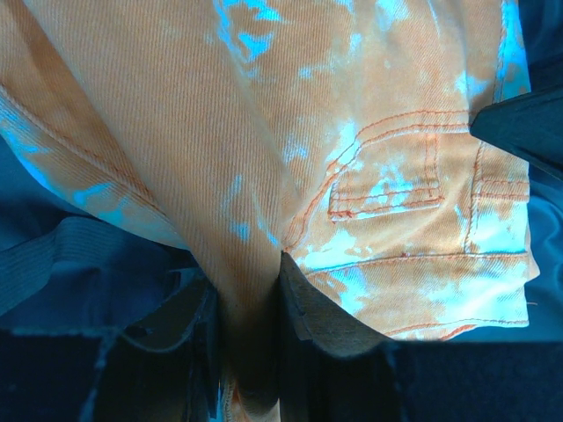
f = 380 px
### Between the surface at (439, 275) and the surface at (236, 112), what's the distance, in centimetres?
13.2 cm.

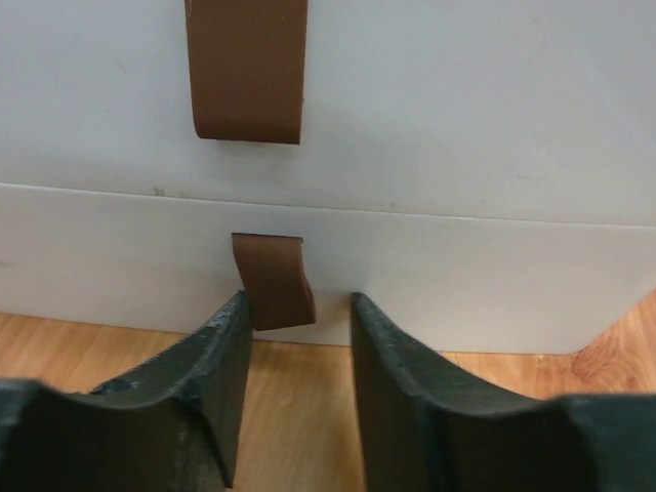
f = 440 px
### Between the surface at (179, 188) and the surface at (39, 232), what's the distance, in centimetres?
5.2 cm.

